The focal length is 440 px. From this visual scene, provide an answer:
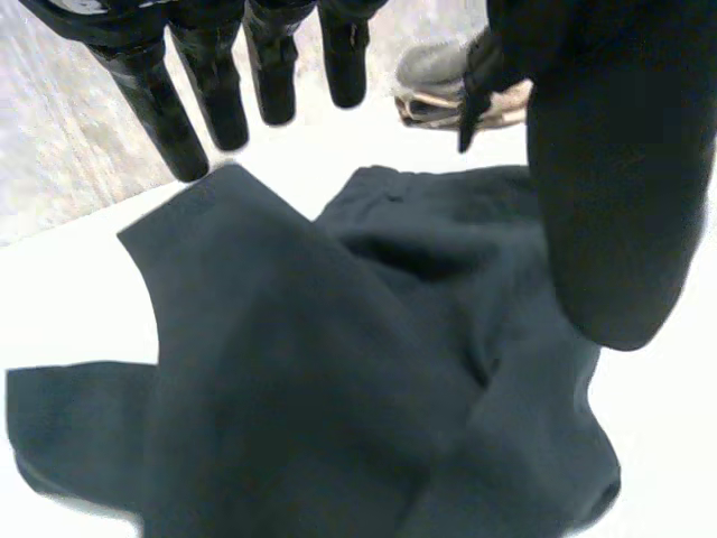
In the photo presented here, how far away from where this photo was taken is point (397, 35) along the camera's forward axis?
99.4 centimetres

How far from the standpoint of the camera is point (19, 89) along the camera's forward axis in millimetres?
590

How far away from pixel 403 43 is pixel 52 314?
3.022ft

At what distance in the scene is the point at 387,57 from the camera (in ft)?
3.252

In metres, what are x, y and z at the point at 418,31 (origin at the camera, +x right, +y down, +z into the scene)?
(0.139, -0.568, 1.031)

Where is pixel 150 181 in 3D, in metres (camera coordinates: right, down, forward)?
(-0.349, -0.153, 0.731)

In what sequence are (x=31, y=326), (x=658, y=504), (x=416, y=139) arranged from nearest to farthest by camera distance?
(x=658, y=504)
(x=31, y=326)
(x=416, y=139)

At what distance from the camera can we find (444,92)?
630 millimetres

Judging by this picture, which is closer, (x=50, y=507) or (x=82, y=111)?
(x=50, y=507)

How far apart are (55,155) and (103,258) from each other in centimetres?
25.7

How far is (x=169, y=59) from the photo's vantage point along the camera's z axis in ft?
2.298

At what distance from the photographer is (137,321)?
14.05 inches

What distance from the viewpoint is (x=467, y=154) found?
21.28 inches

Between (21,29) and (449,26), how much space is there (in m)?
0.899

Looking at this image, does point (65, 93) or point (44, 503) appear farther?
point (65, 93)

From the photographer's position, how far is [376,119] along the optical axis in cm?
82.6

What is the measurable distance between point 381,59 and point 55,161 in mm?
679

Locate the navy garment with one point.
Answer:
[335, 369]
